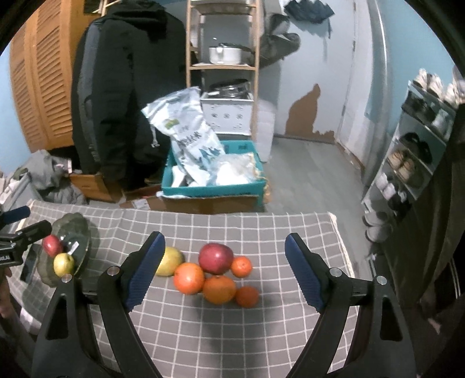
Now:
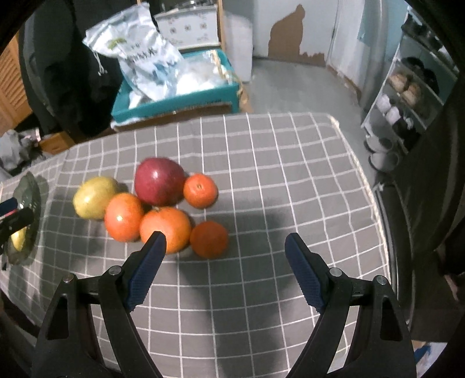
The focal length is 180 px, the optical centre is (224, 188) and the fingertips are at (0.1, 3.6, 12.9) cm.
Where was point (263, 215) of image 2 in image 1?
[279, 283]
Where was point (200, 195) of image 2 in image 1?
[243, 270]
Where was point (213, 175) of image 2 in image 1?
[249, 256]
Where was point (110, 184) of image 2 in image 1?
[179, 254]
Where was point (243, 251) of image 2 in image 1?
[266, 304]
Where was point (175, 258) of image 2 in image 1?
[221, 307]
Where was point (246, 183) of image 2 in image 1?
[269, 263]
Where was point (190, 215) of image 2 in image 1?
[234, 281]
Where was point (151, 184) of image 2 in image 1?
[216, 261]
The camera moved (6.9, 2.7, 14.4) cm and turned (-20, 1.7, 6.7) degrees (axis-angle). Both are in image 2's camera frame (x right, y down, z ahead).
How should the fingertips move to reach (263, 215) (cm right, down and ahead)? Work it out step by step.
In image 1: (279, 283)
Lens distortion: too large to triangulate
Depth by eye ≈ 23.8 cm
Right of the camera ≈ 5.3 cm
Down from the camera ≈ 3.8 cm
Offset = (right, down, depth) - fingertips = (5.3, 3.8, 23.8) - (0.1, 3.6, 12.9) = (5.2, 0.2, 10.9) cm
Would the fingertips close on that exact spot? no
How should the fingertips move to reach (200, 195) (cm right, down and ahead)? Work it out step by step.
In image 1: (243, 270)
Lens distortion: too large to triangulate
Depth by eye ≈ 22.2 cm
Right of the camera = (x - centre x) * depth / focal length = (200 - 224) * 22.2 / 180 = -3.0 cm
Down from the camera = (y - centre y) * depth / focal length = (195 - 188) * 22.2 / 180 = 0.9 cm
Offset = (right, down, depth) - fingertips = (-3.0, 0.9, 22.2) - (0.1, 3.6, 12.9) = (-3.1, -2.7, 9.3) cm
Would the fingertips close on that exact spot? no
